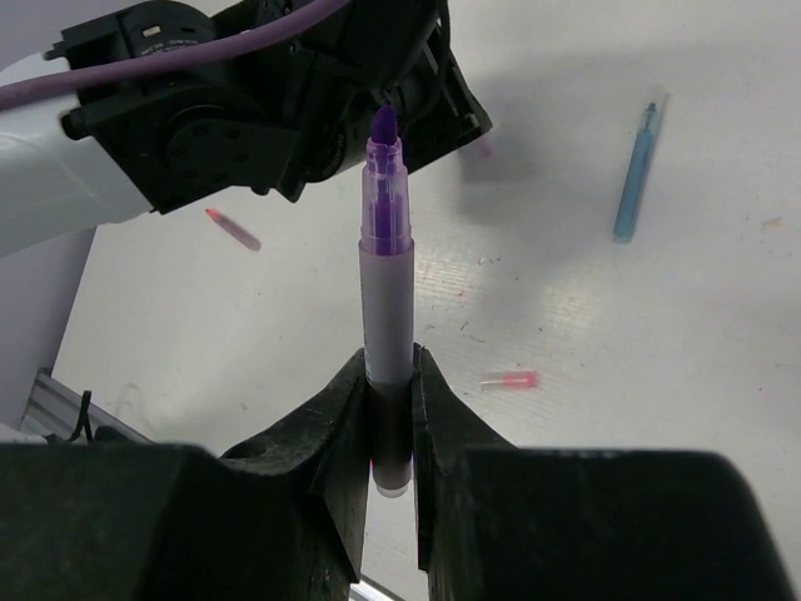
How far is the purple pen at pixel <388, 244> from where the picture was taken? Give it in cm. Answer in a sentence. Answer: It's about 9.3 cm away.
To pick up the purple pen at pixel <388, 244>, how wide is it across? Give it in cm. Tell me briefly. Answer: Approximately 1.0 cm.
